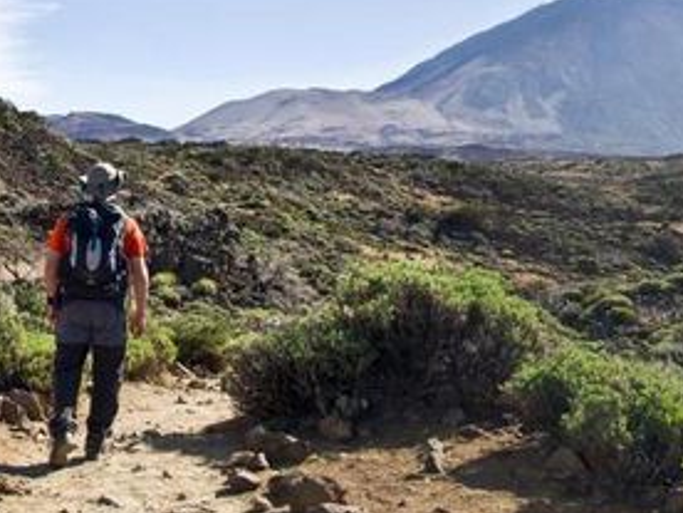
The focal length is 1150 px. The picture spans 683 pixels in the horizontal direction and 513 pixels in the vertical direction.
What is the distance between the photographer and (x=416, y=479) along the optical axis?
5755mm

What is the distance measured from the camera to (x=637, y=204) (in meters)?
52.2

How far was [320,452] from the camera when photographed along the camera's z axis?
6361 millimetres

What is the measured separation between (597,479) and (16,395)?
337 centimetres

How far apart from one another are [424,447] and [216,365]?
3.70 m

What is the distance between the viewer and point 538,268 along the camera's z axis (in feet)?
119

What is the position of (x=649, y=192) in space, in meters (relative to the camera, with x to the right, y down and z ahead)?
(14.27, -3.07, 57.59)

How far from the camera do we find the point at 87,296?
5984 mm

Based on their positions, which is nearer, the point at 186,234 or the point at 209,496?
the point at 209,496

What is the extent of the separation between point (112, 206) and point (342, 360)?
68.6 inches

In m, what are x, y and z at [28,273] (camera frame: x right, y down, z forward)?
(-3.83, 0.22, 13.68)

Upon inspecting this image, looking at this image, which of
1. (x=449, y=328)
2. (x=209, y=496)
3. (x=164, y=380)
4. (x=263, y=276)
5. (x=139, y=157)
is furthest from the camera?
(x=139, y=157)

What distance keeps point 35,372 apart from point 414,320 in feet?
7.87

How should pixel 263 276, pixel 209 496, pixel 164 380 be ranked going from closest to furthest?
1. pixel 209 496
2. pixel 164 380
3. pixel 263 276

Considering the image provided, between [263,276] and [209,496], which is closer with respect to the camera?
[209,496]

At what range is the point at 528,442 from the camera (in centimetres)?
627

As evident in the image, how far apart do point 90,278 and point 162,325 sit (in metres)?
3.88

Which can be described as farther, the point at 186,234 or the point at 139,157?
the point at 139,157

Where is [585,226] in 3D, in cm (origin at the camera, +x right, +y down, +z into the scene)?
(891, -113, 4524)

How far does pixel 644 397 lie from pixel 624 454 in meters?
0.38

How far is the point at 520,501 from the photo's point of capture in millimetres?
5316

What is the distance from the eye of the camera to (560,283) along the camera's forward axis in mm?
33125

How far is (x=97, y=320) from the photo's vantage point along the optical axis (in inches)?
237
